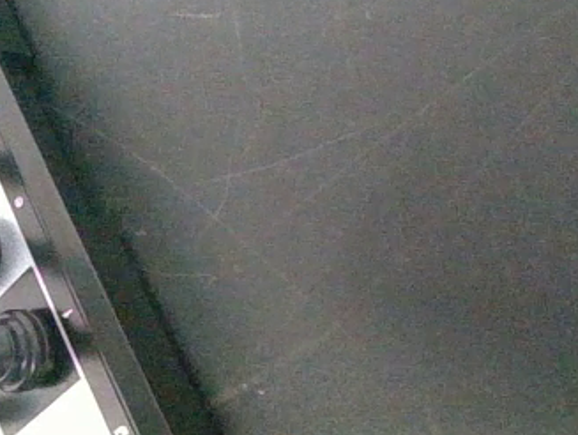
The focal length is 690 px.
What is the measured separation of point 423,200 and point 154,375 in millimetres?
71

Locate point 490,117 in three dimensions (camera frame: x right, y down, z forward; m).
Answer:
(0.039, -0.019, 0.130)

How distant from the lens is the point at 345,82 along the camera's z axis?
0.484 ft

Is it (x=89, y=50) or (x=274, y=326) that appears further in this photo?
(x=89, y=50)

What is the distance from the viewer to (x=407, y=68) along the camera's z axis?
0.14 meters

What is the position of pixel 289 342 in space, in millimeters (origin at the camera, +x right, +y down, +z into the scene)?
(0, 27, 151)

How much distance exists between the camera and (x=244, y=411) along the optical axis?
0.16 metres

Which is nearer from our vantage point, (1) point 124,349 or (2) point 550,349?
(2) point 550,349

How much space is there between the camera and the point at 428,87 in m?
0.14

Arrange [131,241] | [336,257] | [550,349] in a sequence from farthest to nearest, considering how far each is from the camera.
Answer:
[131,241], [336,257], [550,349]

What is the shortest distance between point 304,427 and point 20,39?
0.13 m

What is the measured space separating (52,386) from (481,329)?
0.331 feet

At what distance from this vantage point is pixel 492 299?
12.7 cm

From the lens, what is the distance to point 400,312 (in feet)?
0.45

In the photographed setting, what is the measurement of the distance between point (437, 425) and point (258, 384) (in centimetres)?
4.2

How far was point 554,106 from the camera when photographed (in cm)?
12.3

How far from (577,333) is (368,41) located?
0.07 m

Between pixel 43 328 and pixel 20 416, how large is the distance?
2.4 cm

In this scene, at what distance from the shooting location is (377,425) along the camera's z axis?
13.8 cm

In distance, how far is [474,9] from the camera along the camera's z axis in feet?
0.44

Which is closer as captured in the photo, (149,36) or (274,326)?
(274,326)

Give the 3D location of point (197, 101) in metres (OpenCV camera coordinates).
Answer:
(-0.022, -0.028, 0.169)

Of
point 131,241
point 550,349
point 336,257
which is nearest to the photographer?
point 550,349
